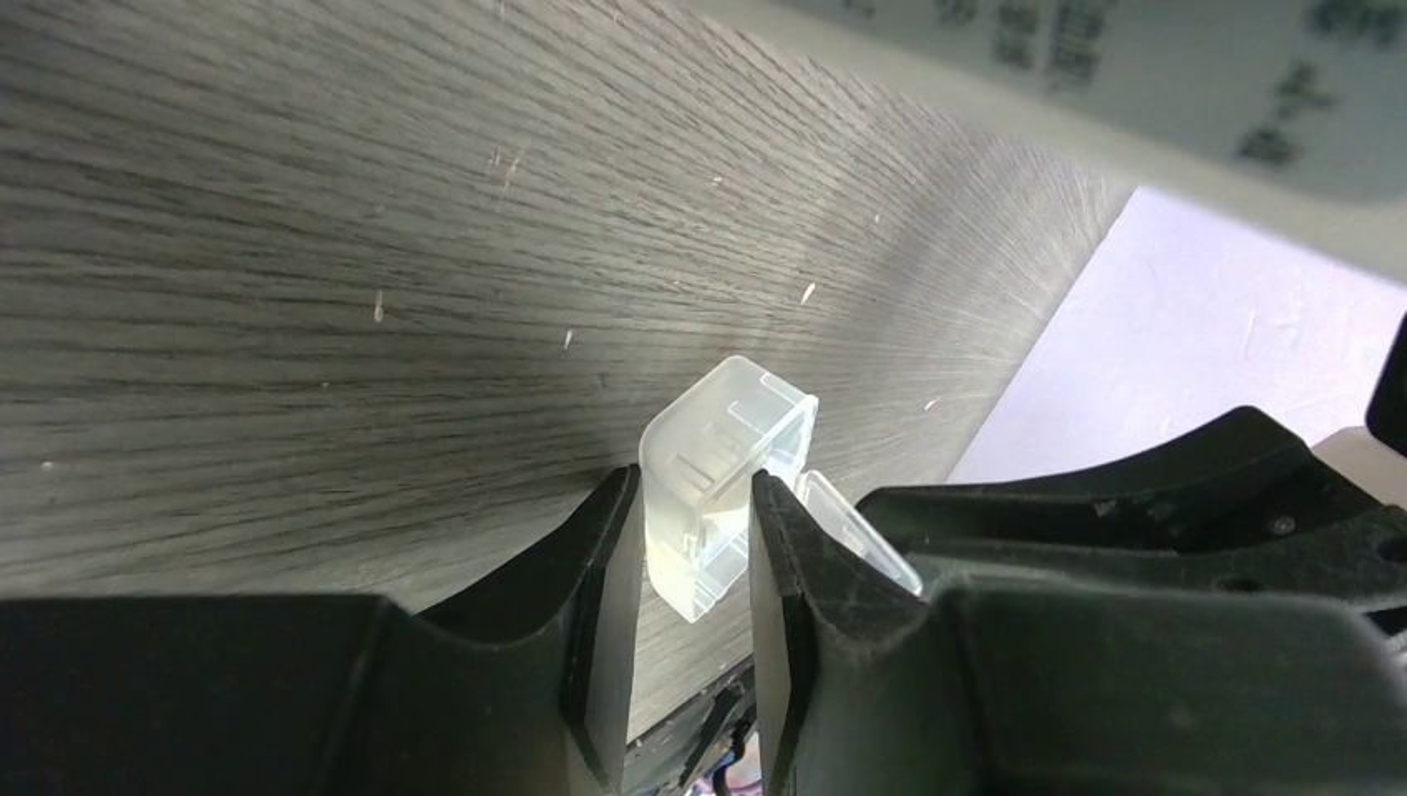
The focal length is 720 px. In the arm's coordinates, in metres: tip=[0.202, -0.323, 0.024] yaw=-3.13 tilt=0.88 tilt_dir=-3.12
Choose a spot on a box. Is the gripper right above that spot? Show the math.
Box: pixel (729, 450)
Going straight down, the gripper lands at: (687, 488)
Offset right in the picture: about 0.007 m
Offset up in the picture: about 0.011 m
Picture right, in the arm's axes = (cos(yaw), sin(yaw)) = (cos(-3.13), sin(-3.13)) = (-1.000, -0.012)
Picture up, in the arm's axes = (-sin(yaw), cos(yaw)) = (0.012, -1.000)
Move = offset right * picture right + offset up * picture up = 0.007 * (-1.000, -0.012) + 0.011 * (0.012, -1.000) = (-0.007, -0.011) m
Target = tip + move = (0.202, -0.323) + (-0.007, -0.011) = (0.195, -0.334) m
Distance to move = sqrt((-0.007)^2 + (-0.011)^2) = 0.013 m
Lined up (within 0.02 m)? 0.013 < 0.02, so yes
